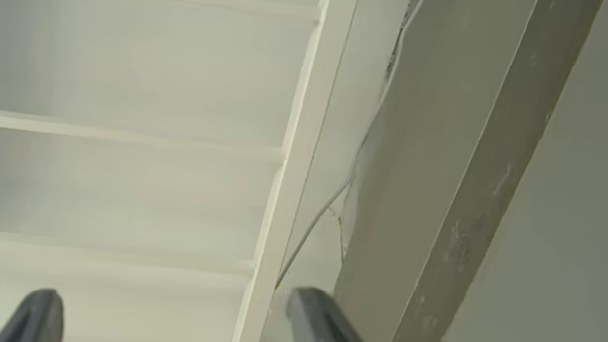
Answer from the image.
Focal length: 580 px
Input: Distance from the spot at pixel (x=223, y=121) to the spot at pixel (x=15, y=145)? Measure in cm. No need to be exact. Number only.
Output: 39
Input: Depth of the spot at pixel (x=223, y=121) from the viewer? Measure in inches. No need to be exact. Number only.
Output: 43
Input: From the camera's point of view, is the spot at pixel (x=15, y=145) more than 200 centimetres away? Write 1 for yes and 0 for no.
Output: 0
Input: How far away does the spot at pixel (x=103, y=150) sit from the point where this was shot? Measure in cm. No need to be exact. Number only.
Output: 103
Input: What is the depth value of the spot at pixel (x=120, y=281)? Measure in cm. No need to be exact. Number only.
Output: 102
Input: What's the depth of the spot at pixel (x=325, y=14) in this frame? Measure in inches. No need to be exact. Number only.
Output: 32
